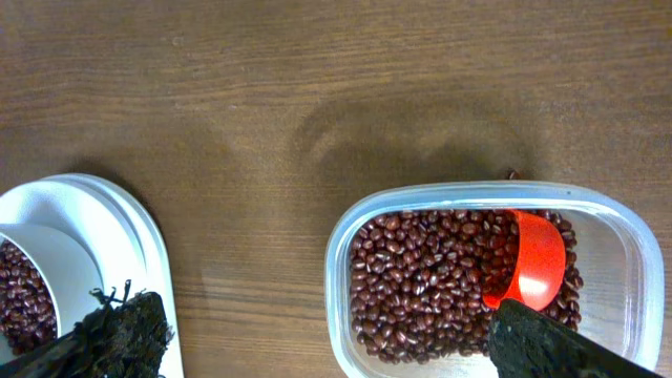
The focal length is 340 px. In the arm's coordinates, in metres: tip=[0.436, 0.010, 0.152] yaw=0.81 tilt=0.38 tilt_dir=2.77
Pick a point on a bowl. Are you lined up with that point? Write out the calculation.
Bowl: at (620, 263)
Where the gripper would land: (360, 237)
Error right in the picture ~ 0.138 m
Error up in the picture ~ -0.010 m
Picture right, in the arm's axes = (cos(yaw), sin(yaw)) = (cos(0.81), sin(0.81)) = (0.689, 0.724)
Picture up, in the arm's axes = (-sin(yaw), cos(yaw)) = (-0.724, 0.689)
Move = error right * picture right + error up * picture up = 0.138 * (0.689, 0.724) + (-0.010) * (-0.724, 0.689) = (0.102, 0.093) m
Goal = tip + move = (0.436, 0.010) + (0.102, 0.093) = (0.538, 0.103) m
Length of the move = sqrt(0.102**2 + 0.093**2) = 0.138 m
Lined up (within 0.02 m)? 0.138 >= 0.02, so no
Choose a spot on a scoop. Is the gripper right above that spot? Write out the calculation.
Scoop: at (532, 289)
Where the gripper would land: (360, 237)
Error right in the picture ~ 0.089 m
Error up in the picture ~ -0.021 m
Picture right, in the arm's axes = (cos(yaw), sin(yaw)) = (cos(0.81), sin(0.81)) = (0.689, 0.724)
Picture up, in the arm's axes = (-sin(yaw), cos(yaw)) = (-0.724, 0.689)
Move = error right * picture right + error up * picture up = 0.089 * (0.689, 0.724) + (-0.021) * (-0.724, 0.689) = (0.077, 0.050) m
Goal = tip + move = (0.436, 0.010) + (0.077, 0.050) = (0.513, 0.060) m
Length of the move = sqrt(0.077**2 + 0.050**2) = 0.092 m
Lined up (within 0.02 m)? 0.092 >= 0.02, so no
